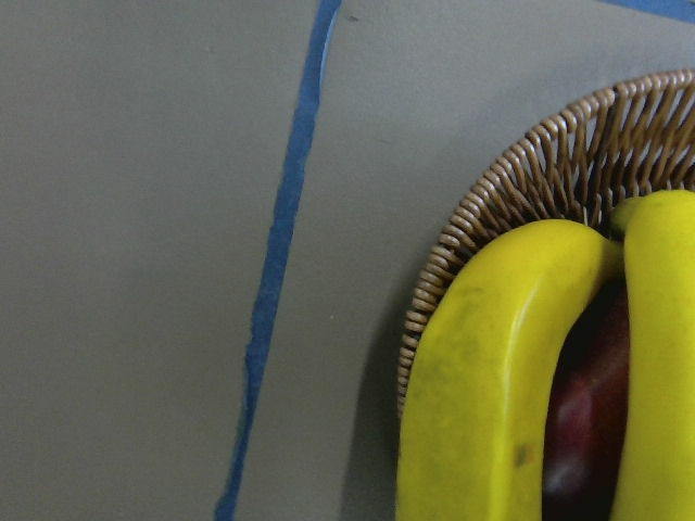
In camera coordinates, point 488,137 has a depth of 22.2 centimeters.
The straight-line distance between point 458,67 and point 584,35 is 6.0 centimeters.
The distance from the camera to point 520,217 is 19.9 centimeters.
